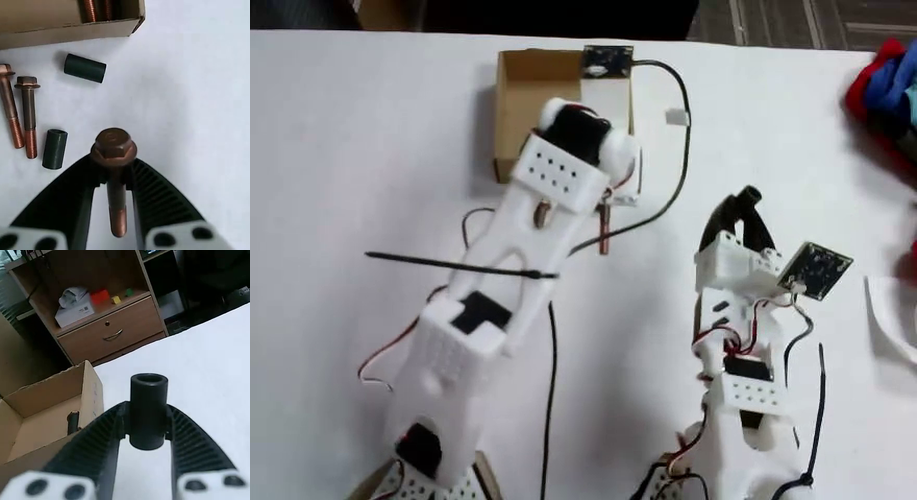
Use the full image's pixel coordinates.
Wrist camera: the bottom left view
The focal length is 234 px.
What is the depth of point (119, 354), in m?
1.254
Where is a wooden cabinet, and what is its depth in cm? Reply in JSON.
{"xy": [145, 273], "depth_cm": 107.1}
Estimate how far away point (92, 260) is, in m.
1.257
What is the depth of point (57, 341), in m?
1.157
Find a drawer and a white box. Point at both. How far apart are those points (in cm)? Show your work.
Drawer: pixel (135, 325), depth ≈ 117.6 cm
White box: pixel (74, 308), depth ≈ 116.2 cm
Difference in the image plane ≈ 30.7 cm
Depth difference = 117.6 - 116.2 = 1.4 cm
Total distance = sqrt(difference in the image plane^2 + depth difference^2) = sqrt(30.7^2 + 1.4^2) = 30.7 cm
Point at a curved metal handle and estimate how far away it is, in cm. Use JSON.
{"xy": [112, 336], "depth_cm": 118.5}
